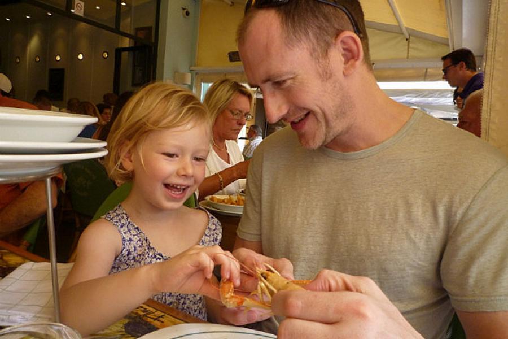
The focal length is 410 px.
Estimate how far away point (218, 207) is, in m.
2.314
